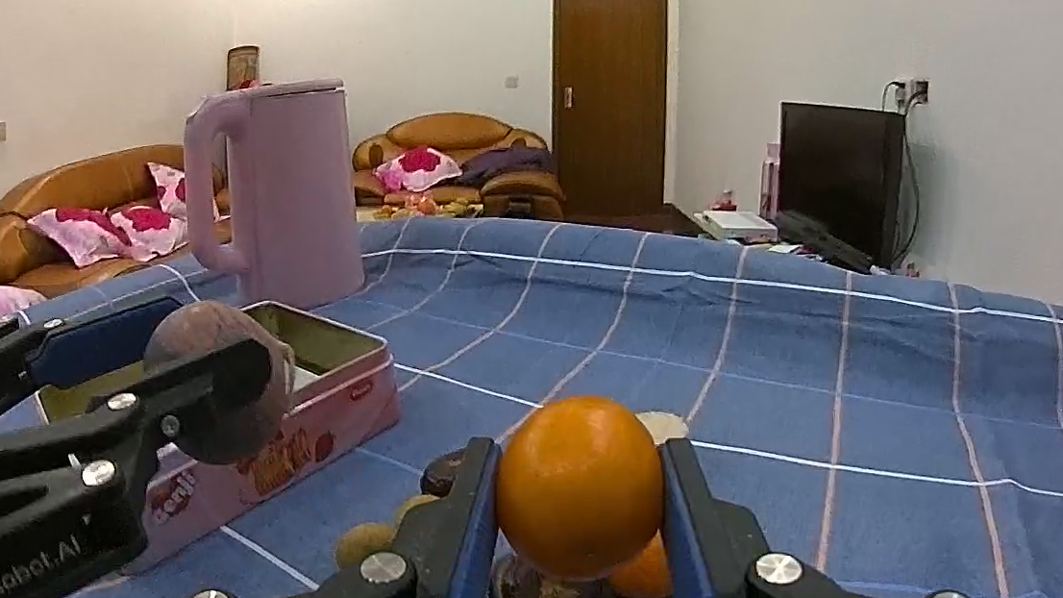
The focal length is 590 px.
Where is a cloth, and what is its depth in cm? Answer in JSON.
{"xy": [489, 162], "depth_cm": 365.0}
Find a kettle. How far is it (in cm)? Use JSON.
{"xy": [291, 250], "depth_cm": 51.4}
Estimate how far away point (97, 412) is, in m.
0.097
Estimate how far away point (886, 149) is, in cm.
145.3
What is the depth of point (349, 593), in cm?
7.1
